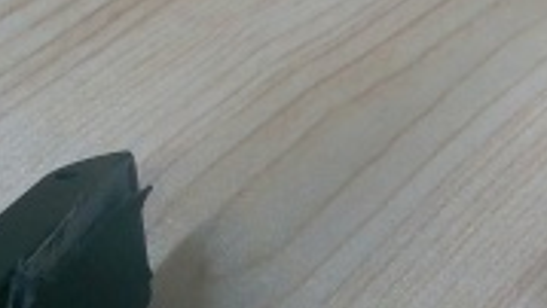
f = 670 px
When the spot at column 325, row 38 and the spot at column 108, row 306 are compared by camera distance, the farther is the spot at column 325, row 38.
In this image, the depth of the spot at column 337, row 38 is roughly 0.127m.
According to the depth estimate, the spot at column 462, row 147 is 0.114m from the camera.
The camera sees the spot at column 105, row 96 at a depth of 0.126m.
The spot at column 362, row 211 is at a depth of 0.111m.
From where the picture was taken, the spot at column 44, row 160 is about 0.121m away.
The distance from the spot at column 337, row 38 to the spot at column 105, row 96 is 0.044m.
